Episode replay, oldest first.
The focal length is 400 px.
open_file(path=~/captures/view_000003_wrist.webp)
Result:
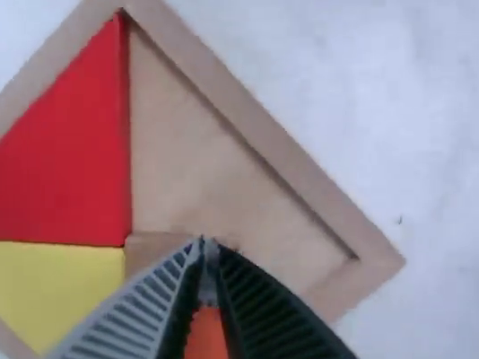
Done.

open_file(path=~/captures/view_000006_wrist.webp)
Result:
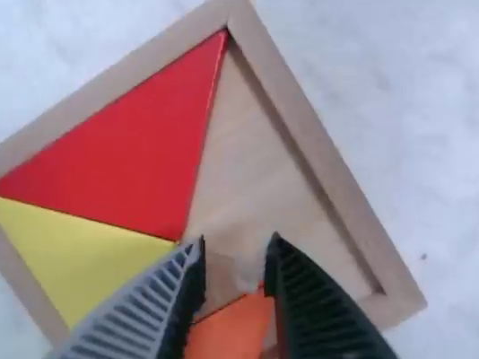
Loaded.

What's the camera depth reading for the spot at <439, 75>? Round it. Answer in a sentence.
It's about 13 centimetres away.
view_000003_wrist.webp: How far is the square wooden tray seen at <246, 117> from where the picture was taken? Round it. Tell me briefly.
Roughly 11 centimetres.
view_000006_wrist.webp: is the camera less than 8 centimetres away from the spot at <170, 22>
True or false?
false
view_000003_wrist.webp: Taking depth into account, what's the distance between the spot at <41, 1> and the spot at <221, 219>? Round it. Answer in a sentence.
My estimate is 8 centimetres.
